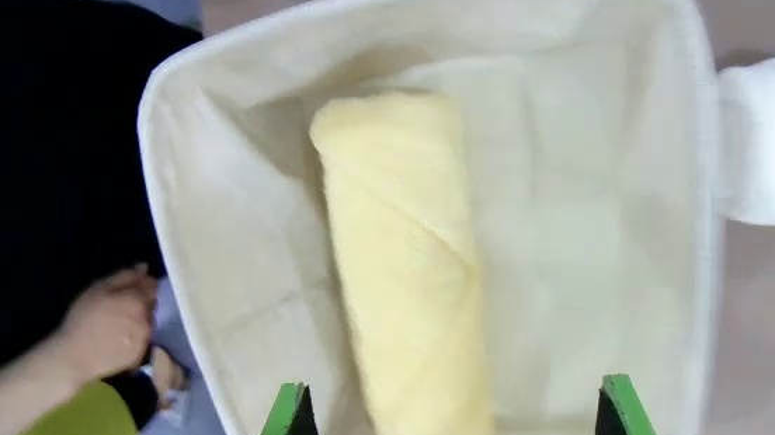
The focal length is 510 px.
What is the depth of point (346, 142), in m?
0.230
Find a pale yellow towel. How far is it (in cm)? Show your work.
Position in the image: (400, 271)
Opposite edges: (341, 293), (482, 272)
Span in the image = sqrt((482 - 341)^2 + (293 - 272)^2) = 143 px
Real span: about 7.7 cm
Depth = focal length * real span / span in the image = 510 * 7.7 / 143 = 27.5 cm
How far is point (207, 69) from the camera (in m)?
0.182
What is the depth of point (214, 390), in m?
0.222
